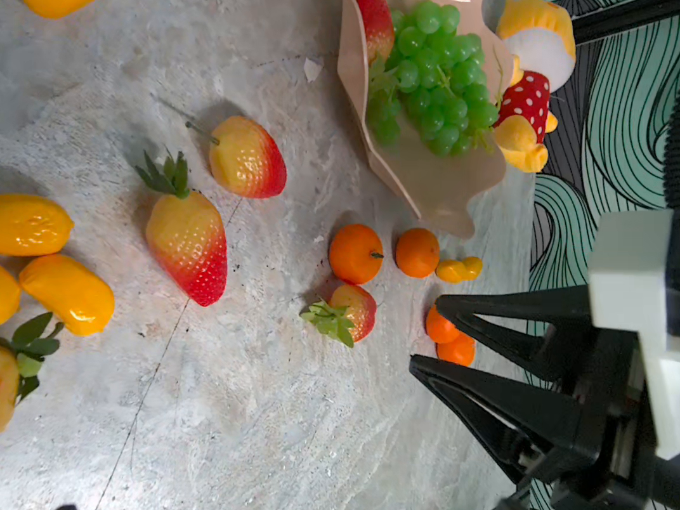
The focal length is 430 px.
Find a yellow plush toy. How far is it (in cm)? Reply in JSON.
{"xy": [533, 27], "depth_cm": 49.2}
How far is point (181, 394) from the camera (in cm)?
23.6
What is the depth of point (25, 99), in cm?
17.8
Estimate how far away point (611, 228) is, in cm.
14.9
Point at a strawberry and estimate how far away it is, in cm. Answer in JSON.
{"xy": [186, 236], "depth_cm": 20.1}
